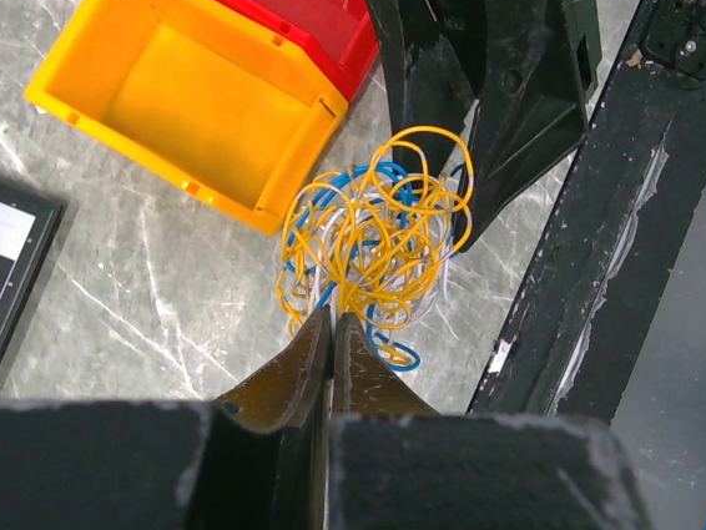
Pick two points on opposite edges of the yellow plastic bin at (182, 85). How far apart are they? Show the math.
Physical span ~ 11.8 cm
Edges: (147, 167), (237, 13)
Span in the image = sqrt((237 - 147)**2 + (167 - 13)**2) = 178 px
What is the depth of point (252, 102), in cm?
39.7
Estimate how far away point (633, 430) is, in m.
0.418
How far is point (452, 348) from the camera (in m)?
0.410
